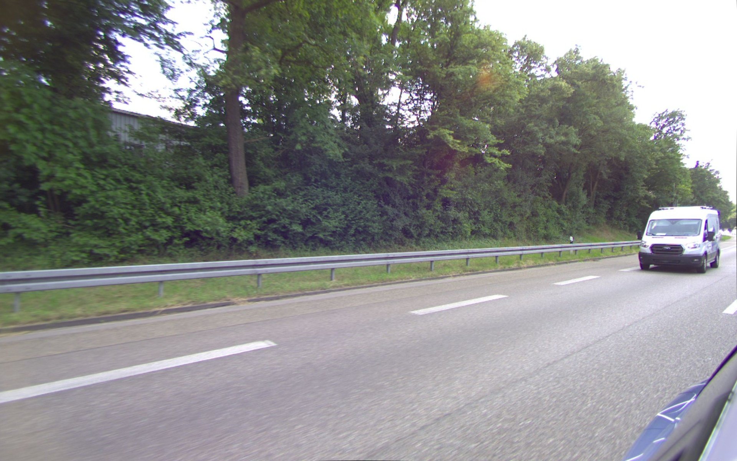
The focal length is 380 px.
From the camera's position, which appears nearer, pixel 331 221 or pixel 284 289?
pixel 284 289

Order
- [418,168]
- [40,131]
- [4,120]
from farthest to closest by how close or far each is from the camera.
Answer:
[418,168] → [40,131] → [4,120]

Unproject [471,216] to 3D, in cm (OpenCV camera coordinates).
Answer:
(583, -51, 2050)

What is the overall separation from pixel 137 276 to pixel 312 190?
23.4 ft

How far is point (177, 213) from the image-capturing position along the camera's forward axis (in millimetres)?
10332

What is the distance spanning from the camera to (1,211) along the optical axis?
28.0ft

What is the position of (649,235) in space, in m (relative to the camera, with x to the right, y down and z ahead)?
(11.33, 0.36, 15.12)

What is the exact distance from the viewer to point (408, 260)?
37.8 ft

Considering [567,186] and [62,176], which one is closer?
[62,176]

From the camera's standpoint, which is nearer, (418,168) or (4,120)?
(4,120)

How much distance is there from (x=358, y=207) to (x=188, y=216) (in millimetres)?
5686

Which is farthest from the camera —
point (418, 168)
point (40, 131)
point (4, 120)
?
point (418, 168)

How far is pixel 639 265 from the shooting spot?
648 inches

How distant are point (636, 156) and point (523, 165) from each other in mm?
14327

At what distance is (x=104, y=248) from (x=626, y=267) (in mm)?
17603

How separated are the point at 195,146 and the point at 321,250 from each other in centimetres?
564

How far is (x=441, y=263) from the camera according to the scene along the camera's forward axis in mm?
13905

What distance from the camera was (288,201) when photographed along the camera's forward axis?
12.1 m

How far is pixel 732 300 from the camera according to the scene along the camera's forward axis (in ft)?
26.7

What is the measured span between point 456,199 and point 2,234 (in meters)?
16.5

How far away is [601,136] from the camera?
25.5 m

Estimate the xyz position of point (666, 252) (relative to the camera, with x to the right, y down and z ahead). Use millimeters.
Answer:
(11512, 946, 14466)

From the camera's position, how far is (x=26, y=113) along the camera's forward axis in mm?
8148
